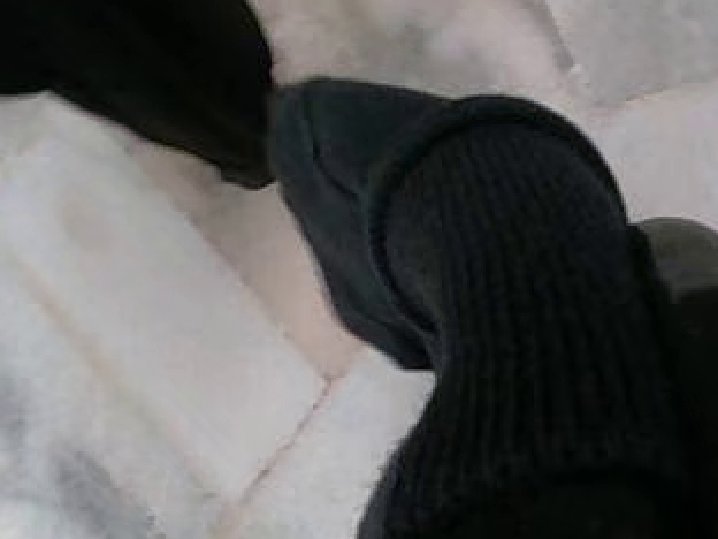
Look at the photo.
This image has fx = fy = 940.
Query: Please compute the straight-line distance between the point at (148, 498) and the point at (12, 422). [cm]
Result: 11.7 centimetres
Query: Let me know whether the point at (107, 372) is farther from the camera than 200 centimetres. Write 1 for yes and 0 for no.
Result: 0
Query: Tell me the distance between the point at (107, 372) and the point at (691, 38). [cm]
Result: 49.0 centimetres
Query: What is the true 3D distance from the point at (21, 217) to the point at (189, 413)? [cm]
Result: 19.9 centimetres
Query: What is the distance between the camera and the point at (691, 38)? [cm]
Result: 65.5 centimetres
